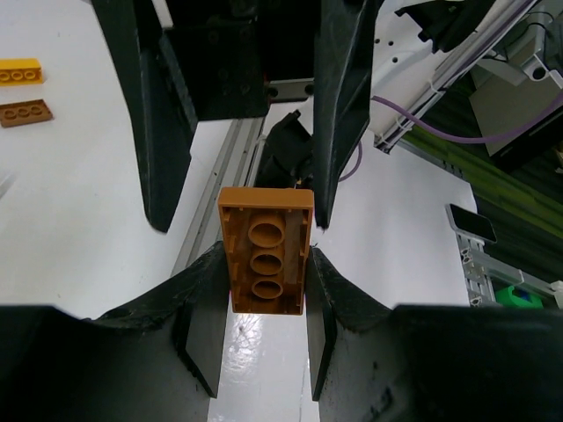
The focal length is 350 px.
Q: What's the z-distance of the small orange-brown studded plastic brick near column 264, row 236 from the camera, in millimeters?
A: 128 millimeters
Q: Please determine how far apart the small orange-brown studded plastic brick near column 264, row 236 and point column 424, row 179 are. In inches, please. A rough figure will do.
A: 33 inches
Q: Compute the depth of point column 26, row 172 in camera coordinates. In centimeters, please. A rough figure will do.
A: 45 centimeters
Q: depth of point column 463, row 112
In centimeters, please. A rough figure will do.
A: 350 centimeters
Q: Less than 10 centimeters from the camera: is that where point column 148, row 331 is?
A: Yep
